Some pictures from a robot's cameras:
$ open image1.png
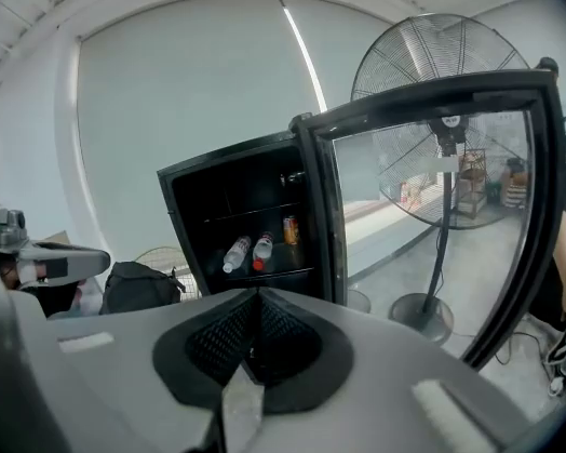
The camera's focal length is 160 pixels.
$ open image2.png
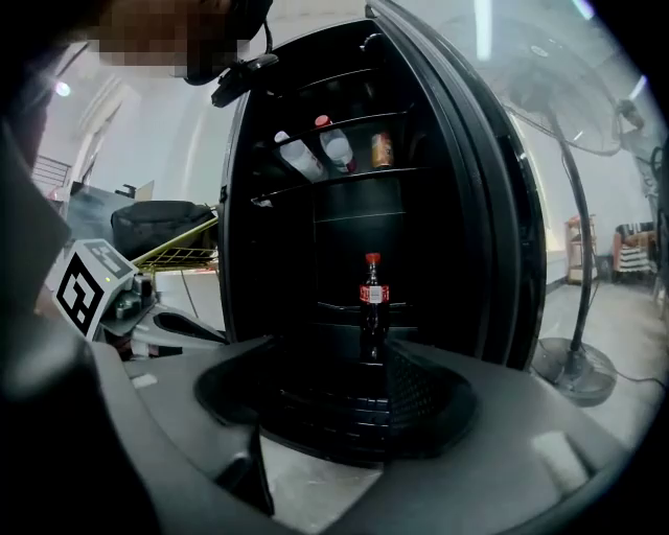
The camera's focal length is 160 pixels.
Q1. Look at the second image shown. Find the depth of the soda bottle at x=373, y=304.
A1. 28.1 centimeters

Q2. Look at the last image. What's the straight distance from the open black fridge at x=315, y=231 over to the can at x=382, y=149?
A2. 31.6 centimeters

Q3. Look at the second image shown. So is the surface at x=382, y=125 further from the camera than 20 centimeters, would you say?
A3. yes

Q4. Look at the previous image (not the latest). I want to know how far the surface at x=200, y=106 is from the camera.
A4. 74.4 centimeters

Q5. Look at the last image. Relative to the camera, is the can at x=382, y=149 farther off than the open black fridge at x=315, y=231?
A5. no

